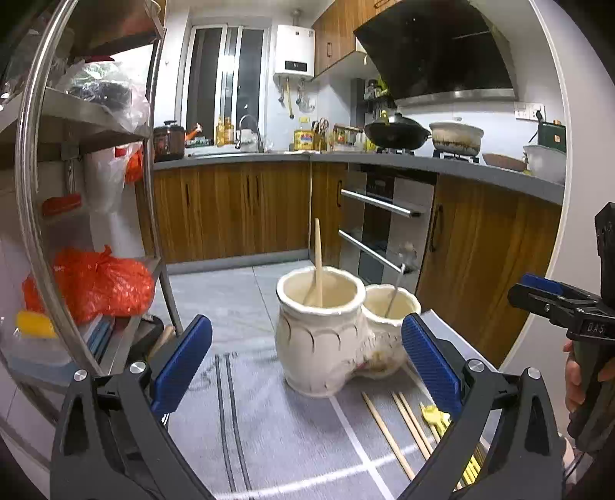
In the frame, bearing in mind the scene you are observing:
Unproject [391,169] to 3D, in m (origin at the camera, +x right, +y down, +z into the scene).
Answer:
(0.332, -0.317, 0.823)

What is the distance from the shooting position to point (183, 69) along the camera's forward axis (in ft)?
4.66

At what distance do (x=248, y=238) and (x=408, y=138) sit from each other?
3.871 ft

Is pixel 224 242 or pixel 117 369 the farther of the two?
pixel 224 242

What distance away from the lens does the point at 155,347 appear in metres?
0.62

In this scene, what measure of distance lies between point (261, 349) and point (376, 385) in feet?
0.54

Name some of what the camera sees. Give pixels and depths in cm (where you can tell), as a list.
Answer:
- grey striped mat [269, 431]: 19.3 cm
- oven [384, 223]: 90.2 cm
- metal spoon [398, 282]

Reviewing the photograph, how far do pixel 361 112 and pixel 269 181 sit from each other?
1.02 metres

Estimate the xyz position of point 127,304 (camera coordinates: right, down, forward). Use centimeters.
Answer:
(-36.8, 10.9, 38.0)

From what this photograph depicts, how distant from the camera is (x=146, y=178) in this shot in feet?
1.95

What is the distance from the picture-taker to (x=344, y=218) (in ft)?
3.99

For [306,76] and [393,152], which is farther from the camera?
[306,76]

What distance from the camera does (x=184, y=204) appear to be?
1361mm

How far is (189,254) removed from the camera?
1.50 m

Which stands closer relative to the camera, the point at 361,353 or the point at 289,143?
the point at 361,353

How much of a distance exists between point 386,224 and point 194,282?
1227mm

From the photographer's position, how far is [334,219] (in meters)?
1.34

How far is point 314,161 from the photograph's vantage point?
1491mm
